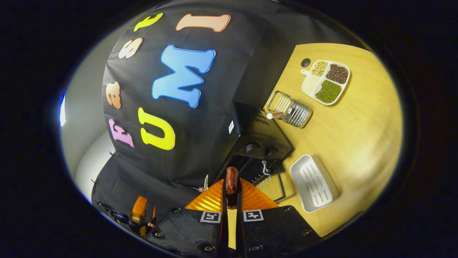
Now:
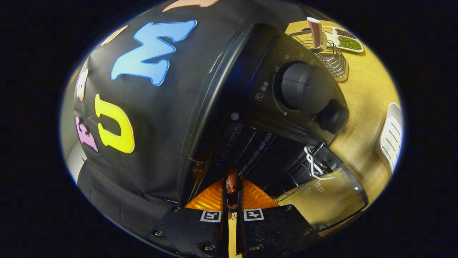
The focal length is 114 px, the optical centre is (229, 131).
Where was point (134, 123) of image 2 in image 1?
[176, 131]
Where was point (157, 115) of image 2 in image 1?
[194, 126]
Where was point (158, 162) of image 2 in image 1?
[190, 156]
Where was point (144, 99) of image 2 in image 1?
[183, 115]
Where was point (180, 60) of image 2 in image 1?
[207, 88]
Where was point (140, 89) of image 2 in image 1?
[179, 108]
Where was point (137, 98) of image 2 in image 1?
[177, 114]
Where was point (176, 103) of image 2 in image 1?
[207, 120]
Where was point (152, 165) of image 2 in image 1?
[185, 158]
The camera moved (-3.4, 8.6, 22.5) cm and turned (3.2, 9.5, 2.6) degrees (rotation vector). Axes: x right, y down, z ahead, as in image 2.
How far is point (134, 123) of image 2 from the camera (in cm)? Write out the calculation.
In image 1: (176, 131)
Lens distortion: too large to triangulate
Depth ≈ 36.5 cm
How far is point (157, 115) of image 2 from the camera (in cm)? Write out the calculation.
In image 1: (194, 126)
Lens distortion: too large to triangulate
Depth ≈ 38.1 cm
